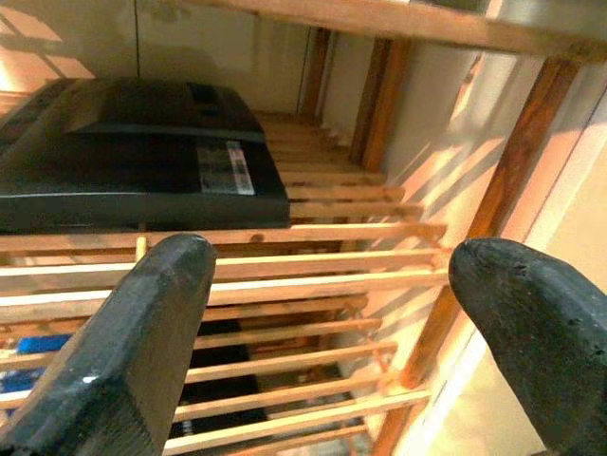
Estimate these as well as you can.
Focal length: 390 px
### Find any slats. Give the pixel, then the depth in millimetres. Don't guess: give "None" if it isn't shown.
x=190, y=242, 89 millimeters

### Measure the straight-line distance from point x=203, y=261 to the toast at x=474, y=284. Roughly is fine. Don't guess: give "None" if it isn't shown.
None

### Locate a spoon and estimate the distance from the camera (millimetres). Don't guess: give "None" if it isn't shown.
None

